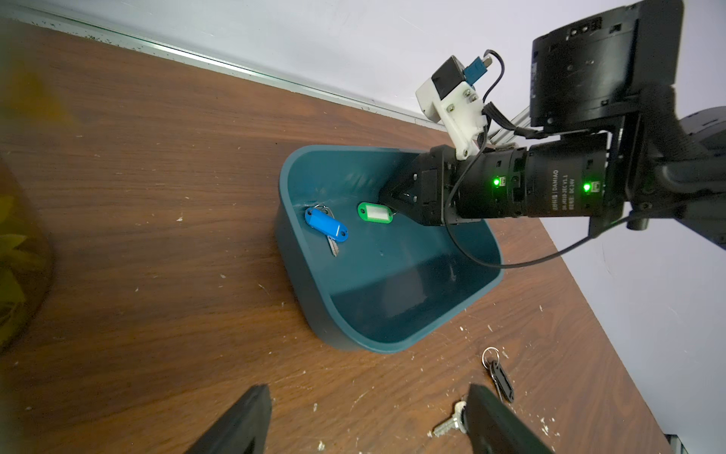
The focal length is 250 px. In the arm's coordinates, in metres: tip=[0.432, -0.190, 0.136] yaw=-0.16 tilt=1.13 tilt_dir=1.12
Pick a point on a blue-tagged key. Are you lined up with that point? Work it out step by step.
Blue-tagged key: at (326, 224)
Going straight down, the gripper lands at: (278, 406)
Offset right in the image ≈ 0.018 m
Offset up in the image ≈ 0.148 m
Image right, in the arm's axes = (cos(yaw), sin(yaw)) = (cos(-0.16), sin(-0.16)) = (0.987, -0.159)
Image up, in the arm's axes = (-sin(yaw), cos(yaw)) = (0.159, 0.987)
Move = offset right × image right + offset up × image up = 0.018 × (0.987, -0.159) + 0.148 × (0.159, 0.987) = (0.041, 0.143) m
Target = tip + move = (0.432, -0.190) + (0.041, 0.143) = (0.473, -0.047) m
Distance to move = √(0.041² + 0.143²) = 0.149 m
Lined up (within 0.02 m)? 0.149 ≥ 0.02, so no
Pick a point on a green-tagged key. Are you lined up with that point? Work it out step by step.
Green-tagged key: at (375, 212)
Going straight down, the gripper lands at: (278, 406)
Offset right in the image ≈ 0.079 m
Offset up in the image ≈ 0.187 m
Image right, in the arm's axes = (cos(yaw), sin(yaw)) = (cos(-0.16), sin(-0.16)) = (0.987, -0.159)
Image up, in the arm's axes = (-sin(yaw), cos(yaw)) = (0.159, 0.987)
Move = offset right × image right + offset up × image up = 0.079 × (0.987, -0.159) + 0.187 × (0.159, 0.987) = (0.108, 0.172) m
Target = tip + move = (0.432, -0.190) + (0.108, 0.172) = (0.540, -0.018) m
Distance to move = √(0.108² + 0.172²) = 0.203 m
Lined up (within 0.02 m)? 0.203 ≥ 0.02, so no
